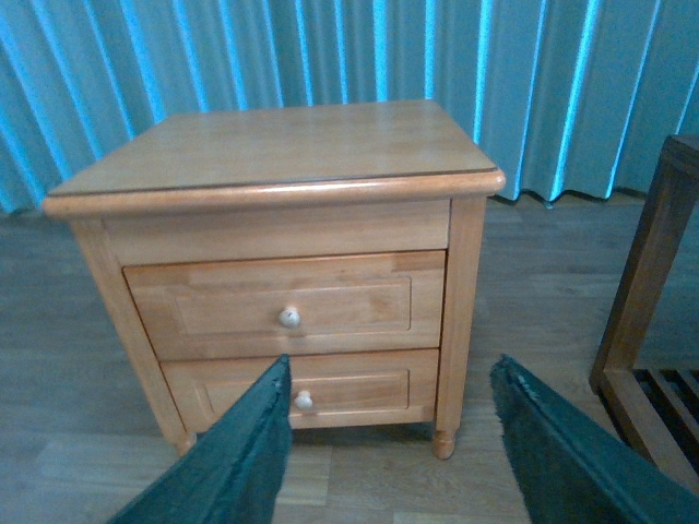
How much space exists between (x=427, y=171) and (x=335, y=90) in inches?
42.07

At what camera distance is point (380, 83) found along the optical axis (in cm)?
137.2

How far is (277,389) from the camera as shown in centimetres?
8.5

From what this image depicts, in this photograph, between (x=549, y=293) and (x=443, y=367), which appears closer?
(x=443, y=367)

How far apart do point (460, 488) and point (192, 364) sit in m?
0.44

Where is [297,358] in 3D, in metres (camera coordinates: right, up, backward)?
(-0.069, -0.119, -0.568)

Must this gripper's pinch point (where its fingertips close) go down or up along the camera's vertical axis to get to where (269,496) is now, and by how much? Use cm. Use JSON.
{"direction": "down", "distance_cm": 2.0}

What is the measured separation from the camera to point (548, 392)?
0.08 metres

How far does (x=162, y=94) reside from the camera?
1382mm

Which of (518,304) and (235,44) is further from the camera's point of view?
(235,44)

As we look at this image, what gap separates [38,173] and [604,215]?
199.4 centimetres

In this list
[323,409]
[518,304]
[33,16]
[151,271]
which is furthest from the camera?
[33,16]

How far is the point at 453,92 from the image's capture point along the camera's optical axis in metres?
1.36

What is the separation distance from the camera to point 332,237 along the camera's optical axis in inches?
18.65

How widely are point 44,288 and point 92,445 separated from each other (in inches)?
26.09

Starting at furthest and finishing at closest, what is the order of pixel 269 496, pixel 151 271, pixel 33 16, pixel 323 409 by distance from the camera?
pixel 33 16
pixel 323 409
pixel 151 271
pixel 269 496

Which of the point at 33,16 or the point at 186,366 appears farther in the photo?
the point at 33,16

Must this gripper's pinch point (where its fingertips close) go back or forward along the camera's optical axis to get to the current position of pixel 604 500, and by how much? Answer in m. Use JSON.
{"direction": "back", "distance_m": 0.038}

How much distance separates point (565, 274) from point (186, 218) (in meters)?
0.99

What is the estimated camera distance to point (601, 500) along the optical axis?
0.207ft

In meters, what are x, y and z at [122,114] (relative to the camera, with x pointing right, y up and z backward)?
(-0.744, 0.501, -1.407)

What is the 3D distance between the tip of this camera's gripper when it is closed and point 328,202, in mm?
356

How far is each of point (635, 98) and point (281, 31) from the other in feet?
3.56

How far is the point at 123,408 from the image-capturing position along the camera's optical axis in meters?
0.83

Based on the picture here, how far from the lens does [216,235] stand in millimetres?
471

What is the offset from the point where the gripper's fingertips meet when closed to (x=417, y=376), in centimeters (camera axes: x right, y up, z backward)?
(8.3, -12.5, -48.8)

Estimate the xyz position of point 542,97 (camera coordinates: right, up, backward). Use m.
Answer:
(0.595, 0.528, -1.341)
